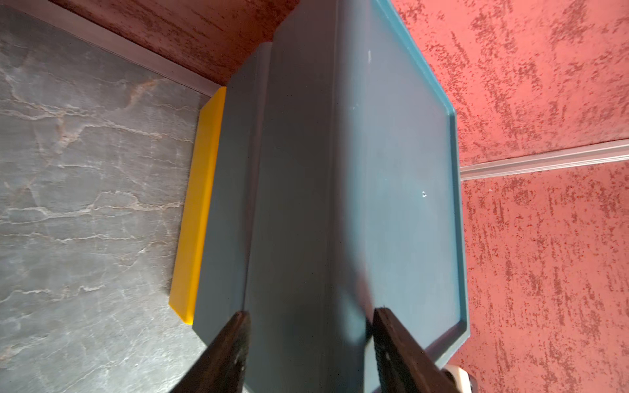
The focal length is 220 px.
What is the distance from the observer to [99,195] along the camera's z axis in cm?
20.0

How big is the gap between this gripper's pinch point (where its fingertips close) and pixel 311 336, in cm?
1.1

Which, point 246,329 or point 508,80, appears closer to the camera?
point 246,329

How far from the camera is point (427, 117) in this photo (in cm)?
17.5

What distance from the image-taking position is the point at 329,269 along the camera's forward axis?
85 millimetres

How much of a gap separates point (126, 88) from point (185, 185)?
0.342ft

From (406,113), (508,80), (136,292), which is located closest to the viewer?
(406,113)

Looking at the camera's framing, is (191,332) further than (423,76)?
Yes

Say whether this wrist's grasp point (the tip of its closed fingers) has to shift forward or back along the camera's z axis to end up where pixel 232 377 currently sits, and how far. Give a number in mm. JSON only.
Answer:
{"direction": "back", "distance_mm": 18}

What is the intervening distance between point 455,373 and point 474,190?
0.561 m

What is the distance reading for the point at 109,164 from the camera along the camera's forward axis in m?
0.207

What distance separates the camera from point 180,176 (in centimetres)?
24.9

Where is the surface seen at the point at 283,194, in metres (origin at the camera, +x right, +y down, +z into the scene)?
(-0.015, 0.000, 0.116)

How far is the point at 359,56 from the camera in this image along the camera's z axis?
0.106 m

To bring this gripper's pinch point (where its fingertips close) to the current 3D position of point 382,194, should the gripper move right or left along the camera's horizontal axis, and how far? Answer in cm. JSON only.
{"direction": "right", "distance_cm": 3.6}

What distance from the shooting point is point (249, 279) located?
12.3 centimetres

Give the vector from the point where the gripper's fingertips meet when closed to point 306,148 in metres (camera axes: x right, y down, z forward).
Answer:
(-0.003, -0.072, 0.014)

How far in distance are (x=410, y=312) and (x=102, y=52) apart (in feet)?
1.091

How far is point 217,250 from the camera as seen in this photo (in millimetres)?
169

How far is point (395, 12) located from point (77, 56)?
10.69 inches

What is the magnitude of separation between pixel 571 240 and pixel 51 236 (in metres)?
0.856

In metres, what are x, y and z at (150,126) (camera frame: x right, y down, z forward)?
(-0.170, -0.068, 0.233)

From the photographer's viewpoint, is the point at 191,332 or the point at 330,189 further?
the point at 191,332

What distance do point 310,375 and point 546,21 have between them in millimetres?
330

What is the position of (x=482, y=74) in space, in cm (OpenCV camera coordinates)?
(21.4, -14.1, 27.5)

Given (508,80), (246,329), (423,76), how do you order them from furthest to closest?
(508,80)
(423,76)
(246,329)

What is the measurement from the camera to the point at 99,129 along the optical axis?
0.672ft
